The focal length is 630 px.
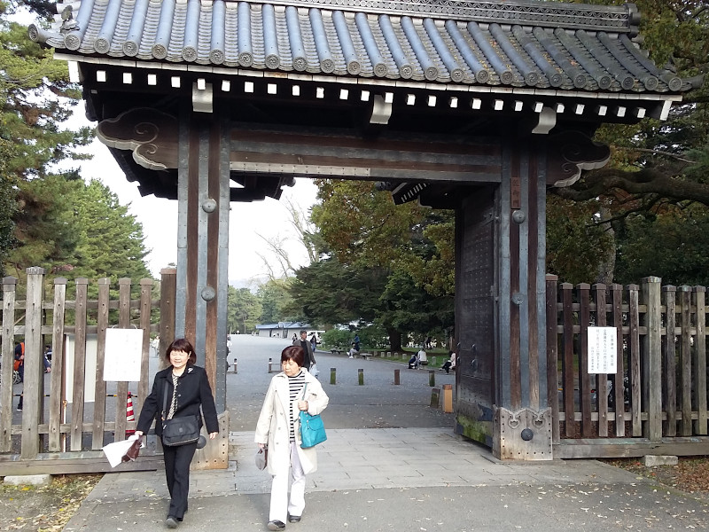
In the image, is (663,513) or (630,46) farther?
(630,46)

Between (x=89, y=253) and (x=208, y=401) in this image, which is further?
(x=89, y=253)

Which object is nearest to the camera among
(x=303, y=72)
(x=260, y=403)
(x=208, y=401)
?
(x=208, y=401)

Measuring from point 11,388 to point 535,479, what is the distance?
20.8 ft

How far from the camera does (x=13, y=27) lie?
20922mm

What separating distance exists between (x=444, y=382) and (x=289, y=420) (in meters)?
18.8

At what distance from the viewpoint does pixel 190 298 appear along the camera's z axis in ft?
25.5

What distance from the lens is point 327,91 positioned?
7.34 metres

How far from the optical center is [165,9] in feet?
26.6

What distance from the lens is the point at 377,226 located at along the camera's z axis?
65.6 ft

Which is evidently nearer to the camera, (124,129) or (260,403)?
(124,129)

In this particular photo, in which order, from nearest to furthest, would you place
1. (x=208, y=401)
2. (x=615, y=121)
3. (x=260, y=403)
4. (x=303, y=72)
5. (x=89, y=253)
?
1. (x=208, y=401)
2. (x=303, y=72)
3. (x=615, y=121)
4. (x=260, y=403)
5. (x=89, y=253)

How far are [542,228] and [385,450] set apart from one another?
3909 millimetres

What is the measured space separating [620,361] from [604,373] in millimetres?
323

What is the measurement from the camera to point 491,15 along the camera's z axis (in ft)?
29.9

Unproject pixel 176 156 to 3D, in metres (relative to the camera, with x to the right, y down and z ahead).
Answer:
(-2.22, -1.37, 7.82)

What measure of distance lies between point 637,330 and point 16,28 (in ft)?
70.1

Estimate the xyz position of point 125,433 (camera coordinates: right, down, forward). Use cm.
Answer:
(-283, 206, 773)

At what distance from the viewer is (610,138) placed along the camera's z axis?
44.1ft

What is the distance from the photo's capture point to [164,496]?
664cm

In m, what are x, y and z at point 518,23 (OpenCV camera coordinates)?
(2.37, -3.52, 9.09)

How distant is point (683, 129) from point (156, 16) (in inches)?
814

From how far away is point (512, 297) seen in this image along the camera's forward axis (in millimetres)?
8398
